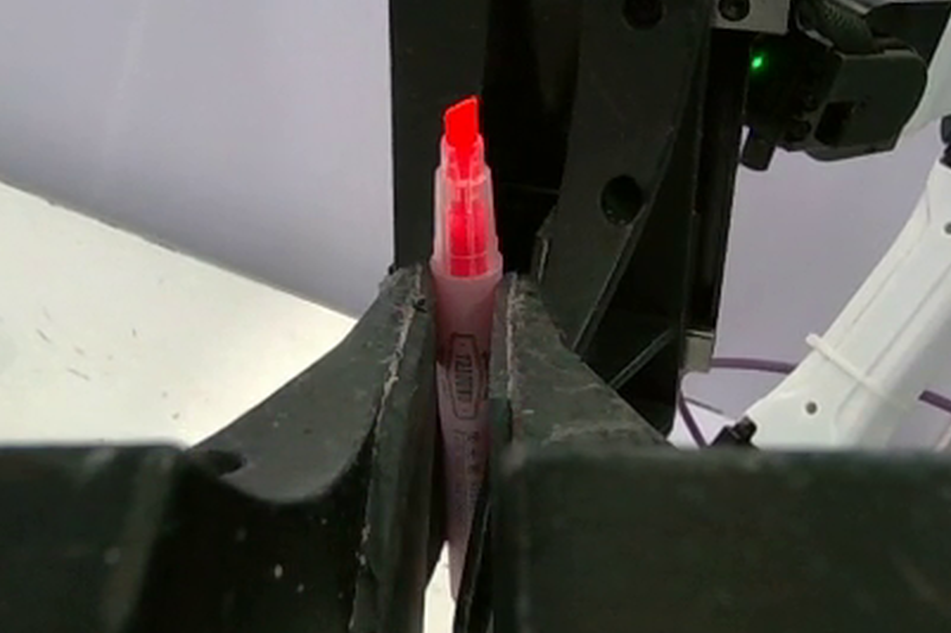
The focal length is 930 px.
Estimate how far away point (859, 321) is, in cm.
50.1
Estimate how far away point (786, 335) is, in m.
0.813
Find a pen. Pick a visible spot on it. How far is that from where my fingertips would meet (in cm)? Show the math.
Where the fingertips would meet: at (470, 294), depth ≈ 14.9 cm
Pen: at (466, 250), depth ≈ 13.5 cm
Ahead = object depth - fingertip depth = 13.5 - 14.9 = -1.4 cm
Right of the fingertips ≈ 0.0 cm
Down from the fingertips ≈ -0.8 cm
Straight-line distance = √(ahead² + right² + down²) = √((-1.4)² + 0.0² + (-0.8)²) = 1.6 cm
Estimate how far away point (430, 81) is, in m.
0.175
